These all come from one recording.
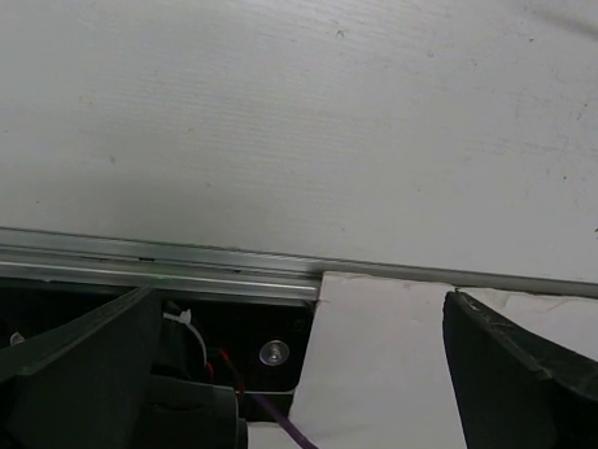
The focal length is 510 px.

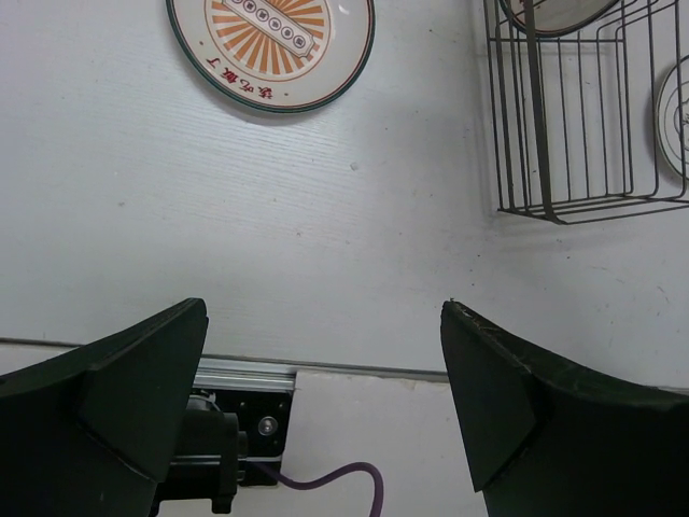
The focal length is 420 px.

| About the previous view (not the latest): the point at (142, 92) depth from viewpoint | 11 in |
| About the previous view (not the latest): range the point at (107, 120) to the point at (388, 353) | 9 in |
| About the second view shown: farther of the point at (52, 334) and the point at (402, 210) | The point at (402, 210) |
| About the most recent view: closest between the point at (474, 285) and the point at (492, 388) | The point at (492, 388) |
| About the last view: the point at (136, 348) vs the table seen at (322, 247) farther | The table seen at (322, 247) |
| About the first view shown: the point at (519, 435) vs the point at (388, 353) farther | The point at (388, 353) |
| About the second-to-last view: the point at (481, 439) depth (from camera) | 4 in |
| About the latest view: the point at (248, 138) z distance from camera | 17 in |
